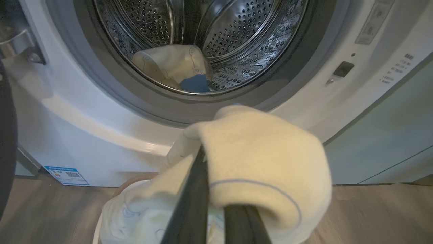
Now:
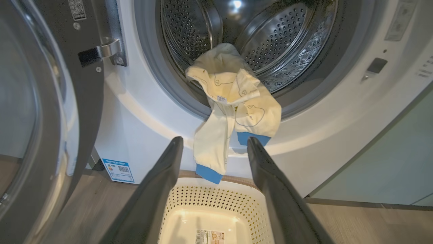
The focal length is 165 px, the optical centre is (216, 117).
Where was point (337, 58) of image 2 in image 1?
[304, 60]
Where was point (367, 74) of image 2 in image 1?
[333, 77]
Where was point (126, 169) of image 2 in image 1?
[75, 174]
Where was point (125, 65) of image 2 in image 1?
[44, 62]
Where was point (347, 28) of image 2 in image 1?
[318, 26]
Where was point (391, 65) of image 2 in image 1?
[357, 70]
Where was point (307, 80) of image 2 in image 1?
[272, 78]
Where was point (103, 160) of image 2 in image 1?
[46, 167]
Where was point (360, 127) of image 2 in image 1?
[321, 128]
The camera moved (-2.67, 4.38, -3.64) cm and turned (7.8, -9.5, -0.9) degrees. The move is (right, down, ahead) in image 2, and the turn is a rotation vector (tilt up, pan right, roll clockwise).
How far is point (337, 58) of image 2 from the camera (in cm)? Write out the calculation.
Match in image 1: (304, 60)
Lens distortion: small
Corrected for the turn = (304, 60) rotated by (-7.8, 9.5, 0.9) degrees = (339, 81)
Disparity in y = 81 - 58 = 23 px
Pixels from centre = 81 - 117 = -36 px
Depth = (focal length · move down - pixels from centre · move ahead) / disparity = (165 · 4.38 - (-36) · (-3.64)) / 23 = (722.7 - 131.04) / 23 = 591.66 / 23 = 25.7 cm
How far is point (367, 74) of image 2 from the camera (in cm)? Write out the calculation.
Match in image 1: (333, 77)
Lens distortion: too large to triangulate
Depth ≈ 25.6 cm
